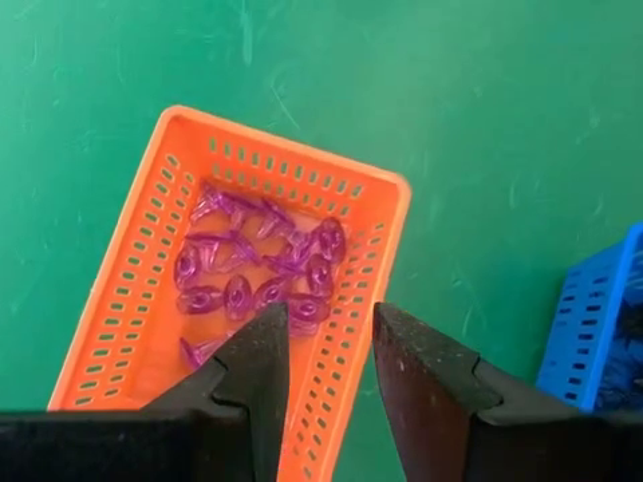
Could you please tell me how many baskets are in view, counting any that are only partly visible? There are two baskets in view.
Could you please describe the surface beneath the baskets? It is a green surface with some light scuffs and scratches.
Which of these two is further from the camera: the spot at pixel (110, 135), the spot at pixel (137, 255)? the spot at pixel (110, 135)
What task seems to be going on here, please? Picking or sorting small plastic parts
